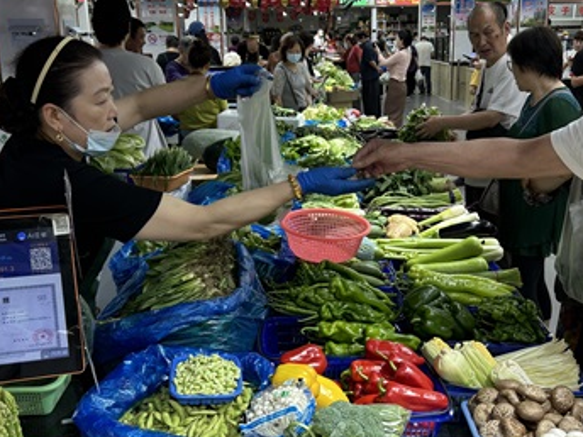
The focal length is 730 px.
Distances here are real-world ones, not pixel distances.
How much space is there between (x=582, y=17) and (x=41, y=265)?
26695 millimetres

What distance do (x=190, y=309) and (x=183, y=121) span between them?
7.09 meters

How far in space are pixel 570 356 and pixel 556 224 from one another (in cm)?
215

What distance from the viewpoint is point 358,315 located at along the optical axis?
3243 mm

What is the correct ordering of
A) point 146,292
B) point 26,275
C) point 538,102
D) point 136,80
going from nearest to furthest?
point 26,275 → point 146,292 → point 538,102 → point 136,80

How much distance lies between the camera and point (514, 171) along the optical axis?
2.80 m

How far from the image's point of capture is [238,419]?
7.51 feet

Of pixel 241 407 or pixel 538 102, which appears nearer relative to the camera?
pixel 241 407

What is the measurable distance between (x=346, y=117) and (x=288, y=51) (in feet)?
4.80

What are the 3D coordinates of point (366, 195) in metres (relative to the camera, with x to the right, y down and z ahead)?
(0.66, -0.20, 6.39)

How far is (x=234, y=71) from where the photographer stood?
11.9ft

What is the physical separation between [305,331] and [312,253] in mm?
345

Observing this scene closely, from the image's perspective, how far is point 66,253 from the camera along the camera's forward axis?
2.03 m

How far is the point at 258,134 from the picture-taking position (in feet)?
11.8

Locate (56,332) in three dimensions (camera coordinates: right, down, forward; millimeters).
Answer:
(-650, 319, 2040)

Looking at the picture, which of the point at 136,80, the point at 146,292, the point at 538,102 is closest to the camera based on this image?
the point at 146,292

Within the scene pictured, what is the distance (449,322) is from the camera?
3170 millimetres

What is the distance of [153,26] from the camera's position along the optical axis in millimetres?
18703

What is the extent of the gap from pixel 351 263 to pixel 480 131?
2.58m

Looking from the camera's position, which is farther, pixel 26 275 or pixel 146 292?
pixel 146 292

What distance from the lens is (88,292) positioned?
130 inches

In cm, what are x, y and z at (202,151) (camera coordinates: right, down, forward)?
(-93, -70, 779)

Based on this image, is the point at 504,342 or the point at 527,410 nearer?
the point at 527,410
